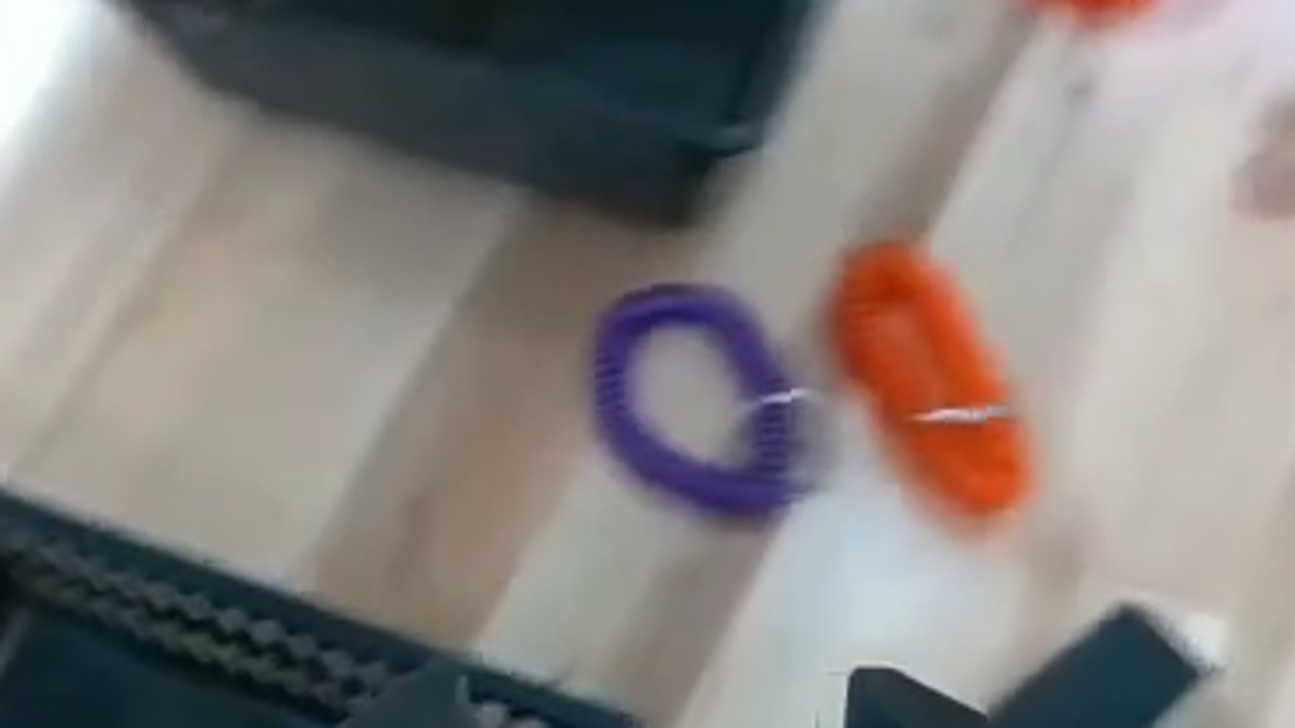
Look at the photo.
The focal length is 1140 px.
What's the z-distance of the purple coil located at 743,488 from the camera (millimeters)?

Somewhere near 233 mm.

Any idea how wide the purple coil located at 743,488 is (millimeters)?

39 mm, roughly.

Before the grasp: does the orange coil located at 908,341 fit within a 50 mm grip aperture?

Yes.

